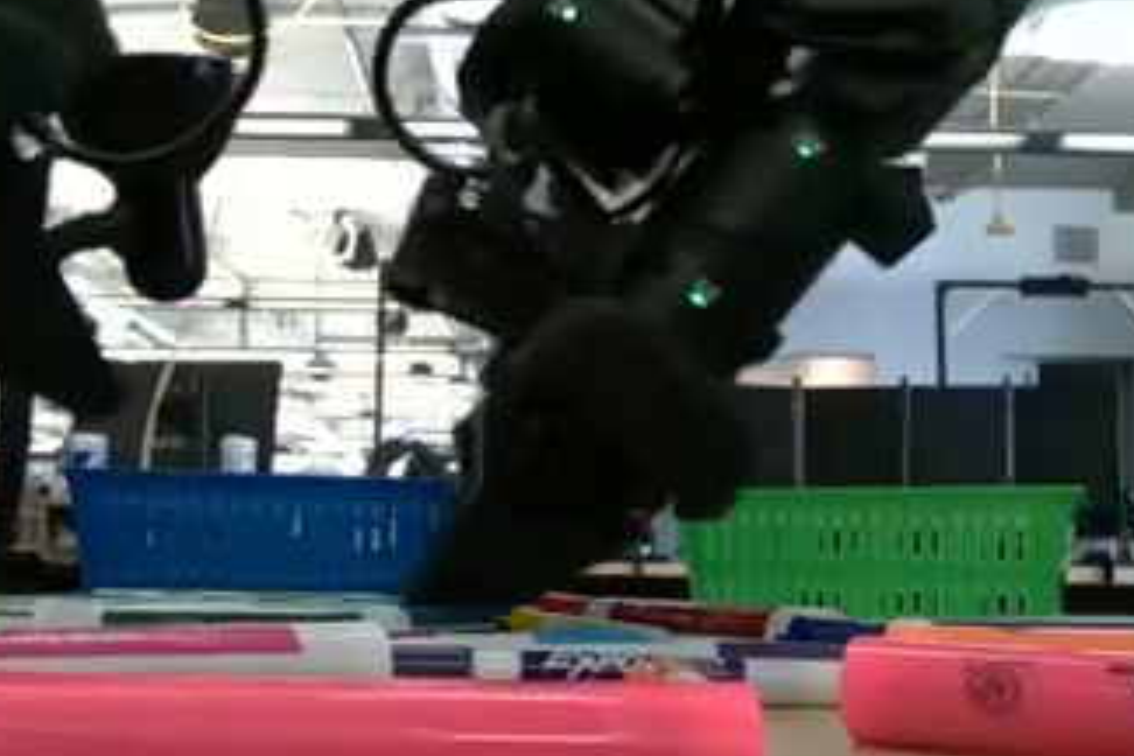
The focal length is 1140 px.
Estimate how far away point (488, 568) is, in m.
0.321
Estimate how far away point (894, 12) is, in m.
0.340
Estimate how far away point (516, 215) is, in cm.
31.4
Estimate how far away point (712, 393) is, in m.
0.266
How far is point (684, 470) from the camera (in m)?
0.263
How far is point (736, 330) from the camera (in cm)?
34.3
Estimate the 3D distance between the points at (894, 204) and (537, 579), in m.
0.163
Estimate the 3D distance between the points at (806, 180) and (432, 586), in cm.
16.6
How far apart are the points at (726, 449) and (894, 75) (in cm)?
15.8
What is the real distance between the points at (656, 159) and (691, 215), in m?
0.034
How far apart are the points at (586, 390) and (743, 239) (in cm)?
10.7
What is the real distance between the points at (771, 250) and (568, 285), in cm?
6.4
